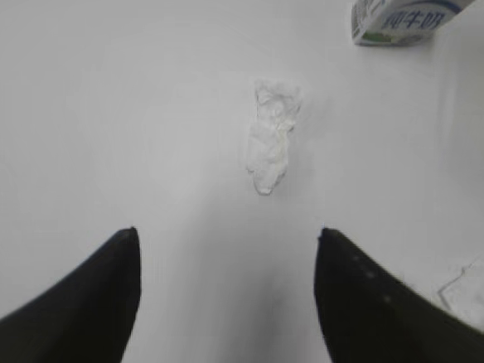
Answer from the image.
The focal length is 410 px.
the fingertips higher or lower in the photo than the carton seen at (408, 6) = lower
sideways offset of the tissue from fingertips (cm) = right by 4.1
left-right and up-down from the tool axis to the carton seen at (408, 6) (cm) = right by 14.1, then up by 6.3
